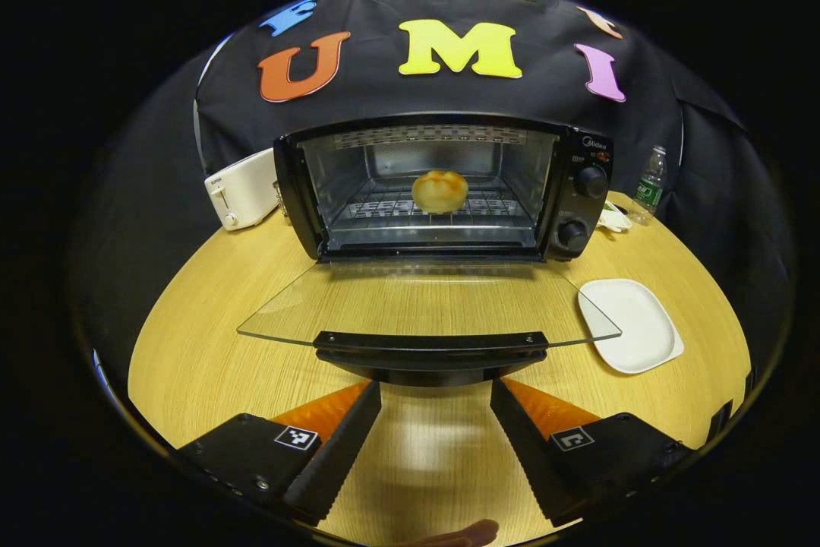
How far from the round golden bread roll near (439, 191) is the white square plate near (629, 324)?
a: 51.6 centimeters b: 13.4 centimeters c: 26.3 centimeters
c

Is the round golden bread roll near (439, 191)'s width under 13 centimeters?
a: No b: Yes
b

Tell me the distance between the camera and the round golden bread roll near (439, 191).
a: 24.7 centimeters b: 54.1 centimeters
a

